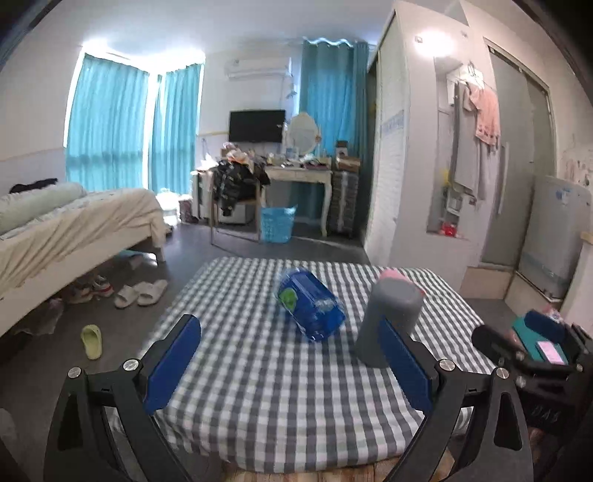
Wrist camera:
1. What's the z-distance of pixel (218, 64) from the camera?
233 cm
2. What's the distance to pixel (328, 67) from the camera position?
216 cm
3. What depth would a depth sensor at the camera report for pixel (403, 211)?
119 cm
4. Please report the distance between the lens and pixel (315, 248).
216 cm
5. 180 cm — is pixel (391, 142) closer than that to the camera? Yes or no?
yes
